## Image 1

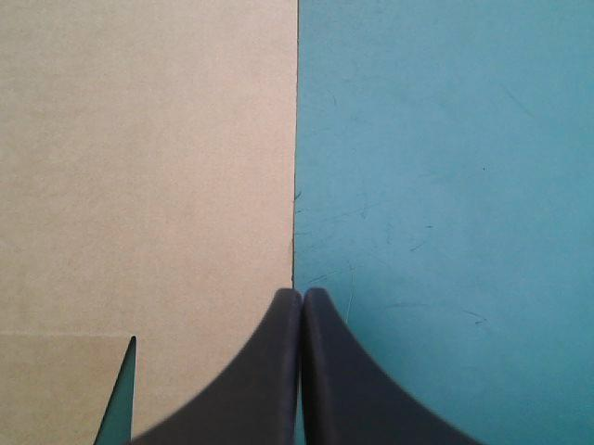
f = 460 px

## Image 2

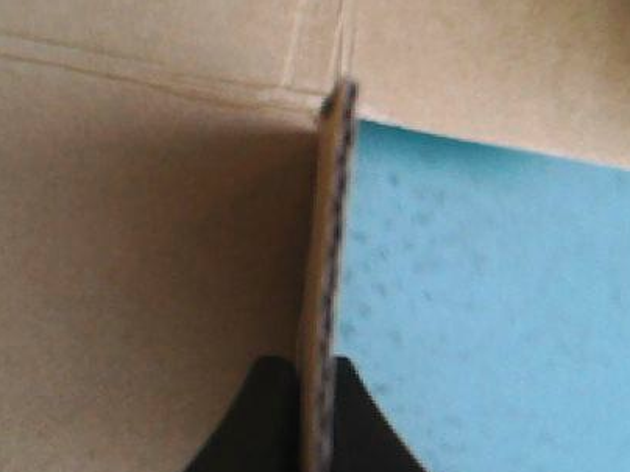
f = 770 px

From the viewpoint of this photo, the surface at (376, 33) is 18cm away.
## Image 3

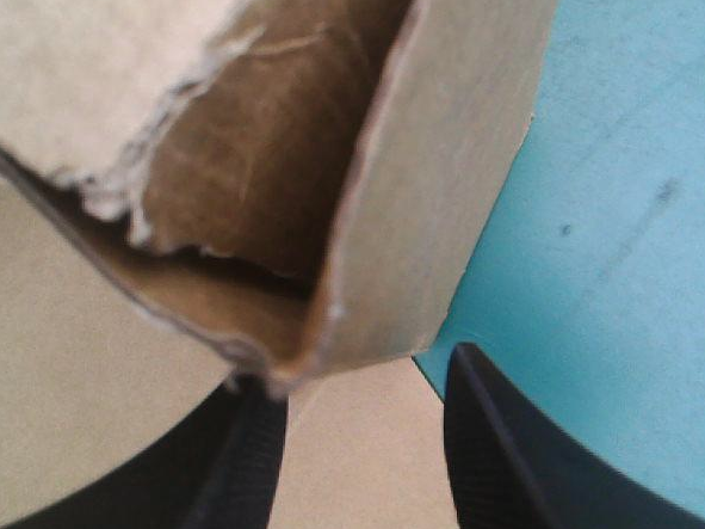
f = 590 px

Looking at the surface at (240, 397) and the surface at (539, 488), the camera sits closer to the surface at (539, 488).
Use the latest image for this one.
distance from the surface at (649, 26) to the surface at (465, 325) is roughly 14cm
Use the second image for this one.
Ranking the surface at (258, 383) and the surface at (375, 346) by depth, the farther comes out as the surface at (375, 346).
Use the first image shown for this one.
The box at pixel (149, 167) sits 32cm from the camera.
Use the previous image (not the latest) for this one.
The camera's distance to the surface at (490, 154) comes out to 21cm.
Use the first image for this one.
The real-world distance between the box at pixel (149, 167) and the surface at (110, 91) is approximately 7cm.
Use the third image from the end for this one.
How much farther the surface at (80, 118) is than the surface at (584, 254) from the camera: 5cm.
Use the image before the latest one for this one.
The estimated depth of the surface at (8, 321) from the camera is 17cm.
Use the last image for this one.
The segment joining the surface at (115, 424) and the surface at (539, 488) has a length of 24cm.
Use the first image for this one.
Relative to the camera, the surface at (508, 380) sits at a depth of 27cm.
